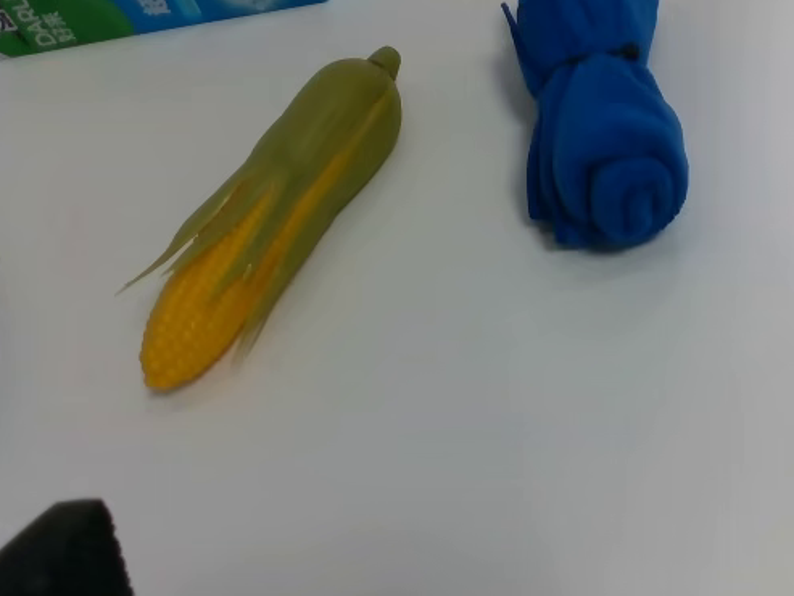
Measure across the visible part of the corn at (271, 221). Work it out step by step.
True span ~ 17.0 cm
Edge pixels: (141, 366), (395, 84)
Span in the image = sqrt((395 - 141)**2 + (366 - 84)**2) = 380 px
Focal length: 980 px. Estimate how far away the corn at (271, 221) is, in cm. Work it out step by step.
Distance = focal length * true span / span in the image = 980 * 17.0 / 380 = 43.8 cm
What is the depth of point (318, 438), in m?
0.385
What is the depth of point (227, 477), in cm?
38.0
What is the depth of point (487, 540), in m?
0.352
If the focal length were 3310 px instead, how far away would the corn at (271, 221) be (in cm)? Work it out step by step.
Distance = focal length * true span / span in the image = 3310 * 17.0 / 380 = 148.1 cm
